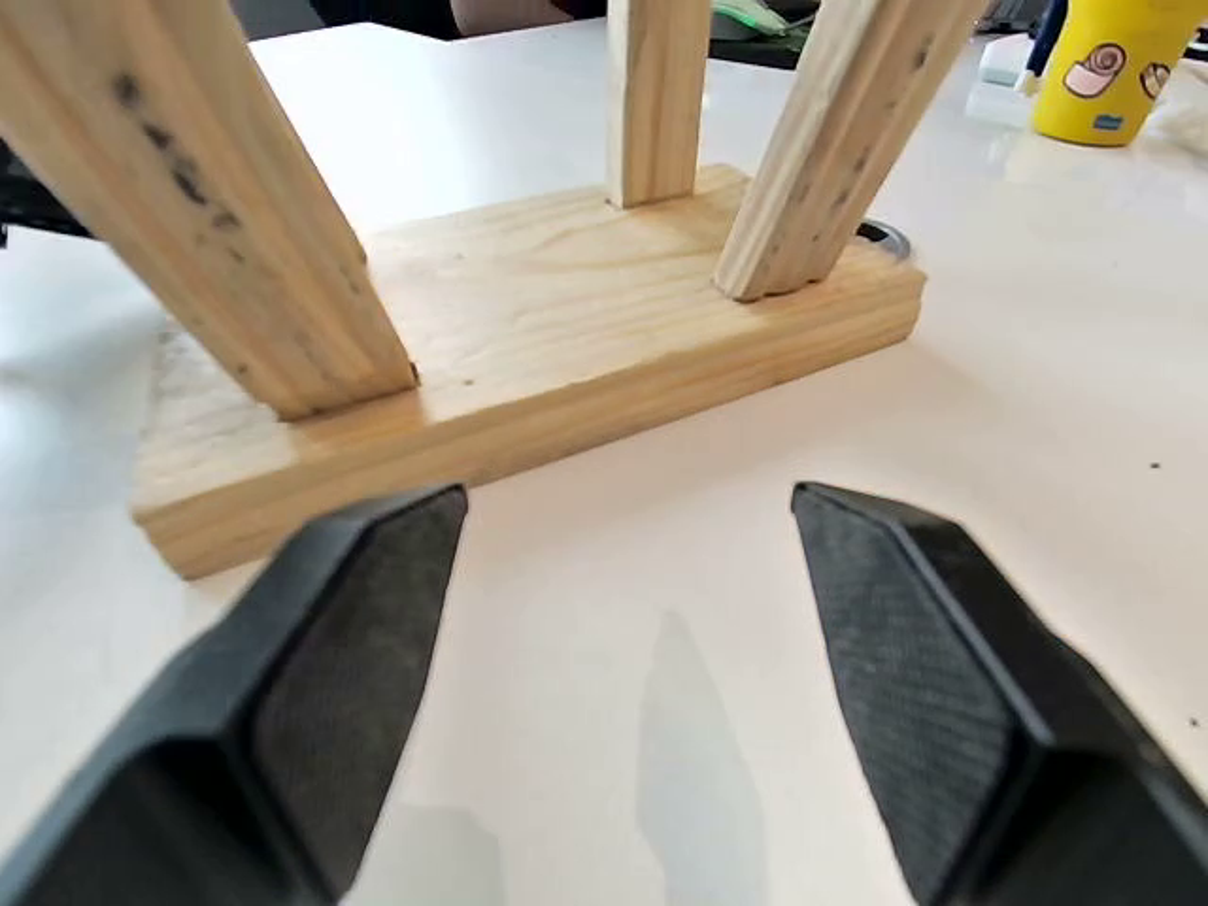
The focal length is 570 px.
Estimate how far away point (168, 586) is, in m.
0.143
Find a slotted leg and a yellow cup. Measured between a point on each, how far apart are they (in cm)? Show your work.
Slotted leg: pixel (136, 102), depth ~ 9.5 cm
Yellow cup: pixel (1118, 51), depth ~ 34.0 cm
Gap in the image plane ~ 43.8 cm
Depth gap = 34.0 - 9.5 = 24.5 cm
Distance = sqrt(gap in the image plane**2 + depth gap**2) = sqrt(43.8**2 + 24.5**2) = 50.2 cm
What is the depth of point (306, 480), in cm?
14.2
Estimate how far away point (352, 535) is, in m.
0.070
